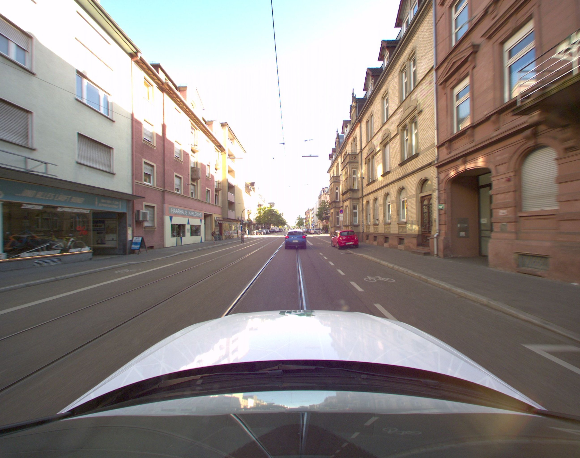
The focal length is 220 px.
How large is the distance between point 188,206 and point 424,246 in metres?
21.2

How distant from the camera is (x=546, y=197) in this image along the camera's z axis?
20.1 ft

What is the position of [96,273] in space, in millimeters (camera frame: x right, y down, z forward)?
(-7823, 1772, 8583)

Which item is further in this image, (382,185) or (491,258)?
(382,185)

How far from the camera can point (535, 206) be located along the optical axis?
21.0ft

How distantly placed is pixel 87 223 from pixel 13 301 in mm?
12130

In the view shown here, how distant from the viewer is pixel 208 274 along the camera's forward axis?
7.58 meters

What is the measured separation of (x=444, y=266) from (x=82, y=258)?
16.8m

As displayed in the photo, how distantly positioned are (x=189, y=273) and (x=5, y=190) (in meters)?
7.88

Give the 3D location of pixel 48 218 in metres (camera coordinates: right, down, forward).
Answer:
(-16.10, -0.62, 14.26)

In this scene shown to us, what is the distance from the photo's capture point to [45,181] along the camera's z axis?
920 centimetres

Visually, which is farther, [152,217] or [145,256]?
[152,217]

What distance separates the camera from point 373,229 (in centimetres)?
1911

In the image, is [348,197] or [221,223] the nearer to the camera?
[348,197]

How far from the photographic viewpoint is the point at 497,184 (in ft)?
24.1

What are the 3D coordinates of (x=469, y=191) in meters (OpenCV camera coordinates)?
(8.08, -1.64, 10.01)

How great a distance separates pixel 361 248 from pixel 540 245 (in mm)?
10131

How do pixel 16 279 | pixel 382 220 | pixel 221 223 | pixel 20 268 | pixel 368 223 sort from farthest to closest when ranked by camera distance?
pixel 221 223
pixel 368 223
pixel 382 220
pixel 20 268
pixel 16 279

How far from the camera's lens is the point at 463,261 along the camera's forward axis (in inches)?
346

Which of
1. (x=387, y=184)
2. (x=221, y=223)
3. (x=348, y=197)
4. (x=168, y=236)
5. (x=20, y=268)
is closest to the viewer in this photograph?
(x=20, y=268)

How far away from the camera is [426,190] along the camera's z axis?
12.2 metres

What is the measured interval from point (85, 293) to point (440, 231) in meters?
13.1

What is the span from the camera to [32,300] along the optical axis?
500 cm
